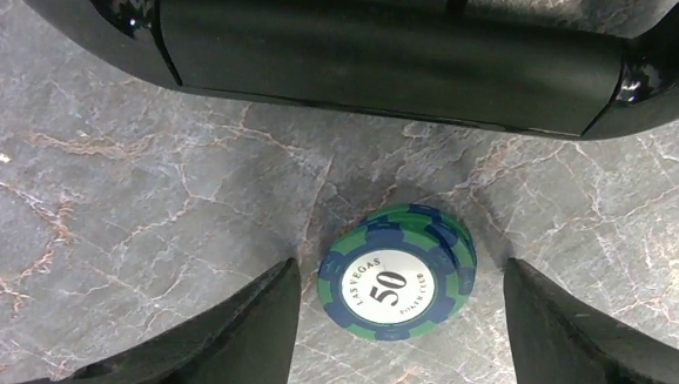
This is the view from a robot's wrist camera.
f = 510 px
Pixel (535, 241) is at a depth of 14.2 cm.
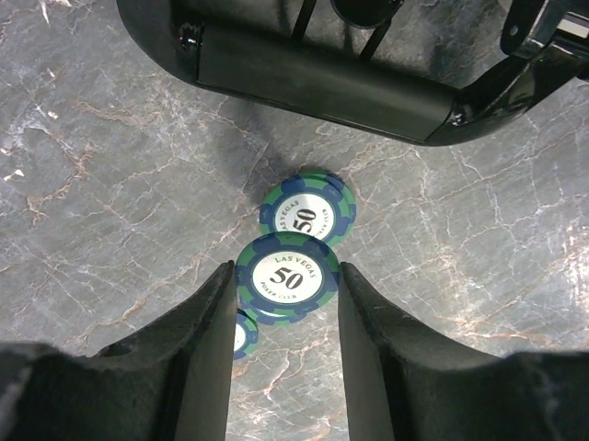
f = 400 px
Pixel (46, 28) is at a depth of 14.0 cm.
